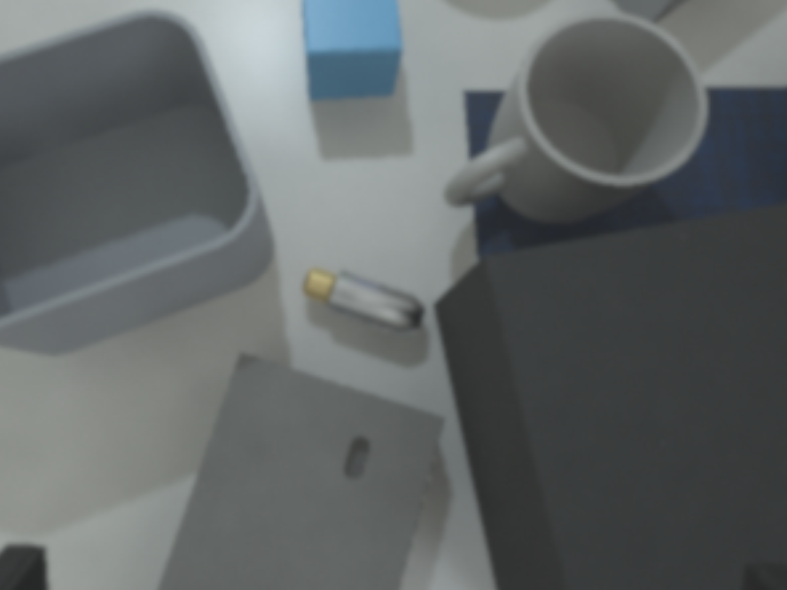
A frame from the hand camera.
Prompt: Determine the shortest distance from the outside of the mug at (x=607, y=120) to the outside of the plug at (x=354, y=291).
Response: 0.042m.

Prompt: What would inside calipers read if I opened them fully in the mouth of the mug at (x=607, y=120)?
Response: 0.068m.

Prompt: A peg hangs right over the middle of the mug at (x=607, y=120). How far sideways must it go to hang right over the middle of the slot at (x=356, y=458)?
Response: 0.171m.

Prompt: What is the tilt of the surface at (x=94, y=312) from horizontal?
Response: 90 deg.

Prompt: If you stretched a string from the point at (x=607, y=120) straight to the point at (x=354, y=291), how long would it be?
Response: 0.153m.

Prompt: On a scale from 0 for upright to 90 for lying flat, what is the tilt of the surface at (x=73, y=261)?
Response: 90 deg.

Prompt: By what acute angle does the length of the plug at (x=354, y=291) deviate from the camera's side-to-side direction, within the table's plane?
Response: 19 deg.

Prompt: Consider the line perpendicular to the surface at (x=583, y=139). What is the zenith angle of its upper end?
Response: 0 deg.

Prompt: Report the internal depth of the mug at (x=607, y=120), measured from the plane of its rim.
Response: 0.060m.

